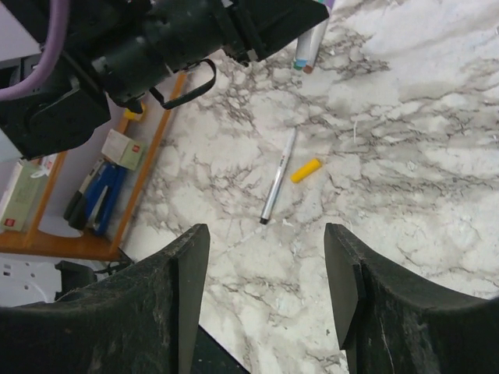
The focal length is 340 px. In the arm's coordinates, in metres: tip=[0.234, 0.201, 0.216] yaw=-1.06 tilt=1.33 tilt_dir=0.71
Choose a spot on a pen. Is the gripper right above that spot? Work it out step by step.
Pen: at (272, 195)
Going straight down, the gripper lands at: (420, 276)
Error right in the image: about -0.161 m
Error up in the image: about 0.114 m
Image right, in the arm's axes = (cos(yaw), sin(yaw)) = (cos(-1.06), sin(-1.06)) = (0.489, -0.872)
Image up, in the arm's axes = (-sin(yaw), cos(yaw)) = (0.872, 0.489)
Move = error right * image right + error up * image up = -0.161 * (0.489, -0.872) + 0.114 * (0.872, 0.489) = (0.021, 0.196) m
New position = tip + move = (0.234, 0.201) + (0.021, 0.196) = (0.255, 0.397) m
Distance to move = sqrt(0.021^2 + 0.196^2) = 0.197 m
Lined up (within 0.02 m)? 0.197 >= 0.02, so no
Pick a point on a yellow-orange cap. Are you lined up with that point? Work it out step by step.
Yellow-orange cap: at (313, 165)
Going straight down, the gripper lands at: (420, 276)
Error right in the image: about -0.098 m
Error up in the image: about 0.135 m
Image right, in the arm's axes = (cos(yaw), sin(yaw)) = (cos(-1.06), sin(-1.06)) = (0.489, -0.872)
Image up, in the arm's axes = (-sin(yaw), cos(yaw)) = (0.872, 0.489)
Move = error right * image right + error up * image up = -0.098 * (0.489, -0.872) + 0.135 * (0.872, 0.489) = (0.070, 0.151) m
New position = tip + move = (0.234, 0.201) + (0.070, 0.151) = (0.304, 0.352) m
Distance to move = sqrt(0.070^2 + 0.151^2) = 0.166 m
Lined up (within 0.02 m)? 0.166 >= 0.02, so no
